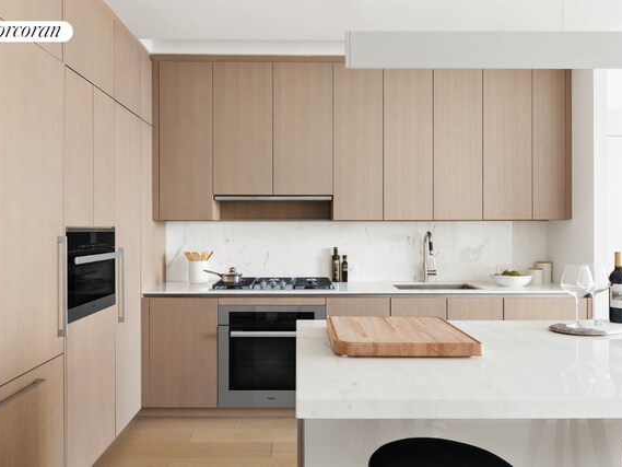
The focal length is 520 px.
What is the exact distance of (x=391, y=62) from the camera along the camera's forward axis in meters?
1.76

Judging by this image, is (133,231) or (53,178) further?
(133,231)

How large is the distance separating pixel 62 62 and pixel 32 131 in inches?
17.5

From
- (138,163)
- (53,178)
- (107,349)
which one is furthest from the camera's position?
(138,163)

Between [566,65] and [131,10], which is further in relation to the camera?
[131,10]

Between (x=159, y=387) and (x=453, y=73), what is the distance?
117 inches

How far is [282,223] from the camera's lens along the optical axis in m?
4.09

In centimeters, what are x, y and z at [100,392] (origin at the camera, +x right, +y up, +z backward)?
(-109, -82, -269)

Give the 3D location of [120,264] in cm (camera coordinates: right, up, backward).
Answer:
(-106, -17, -291)

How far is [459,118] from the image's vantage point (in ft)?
12.3

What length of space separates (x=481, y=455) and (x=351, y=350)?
1.42ft

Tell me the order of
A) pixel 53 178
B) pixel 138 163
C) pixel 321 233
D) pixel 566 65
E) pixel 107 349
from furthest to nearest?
1. pixel 321 233
2. pixel 138 163
3. pixel 107 349
4. pixel 53 178
5. pixel 566 65

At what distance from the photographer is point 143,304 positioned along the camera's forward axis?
343 cm

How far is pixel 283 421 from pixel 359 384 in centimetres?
238

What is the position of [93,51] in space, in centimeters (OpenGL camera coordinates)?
(-109, 91, -261)

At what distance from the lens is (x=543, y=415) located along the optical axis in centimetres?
120

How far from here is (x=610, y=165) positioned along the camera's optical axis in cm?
352

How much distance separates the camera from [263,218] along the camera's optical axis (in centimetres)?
400

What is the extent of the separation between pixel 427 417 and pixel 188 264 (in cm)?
307

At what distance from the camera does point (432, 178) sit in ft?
12.3

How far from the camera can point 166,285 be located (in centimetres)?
375

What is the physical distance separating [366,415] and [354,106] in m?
2.85
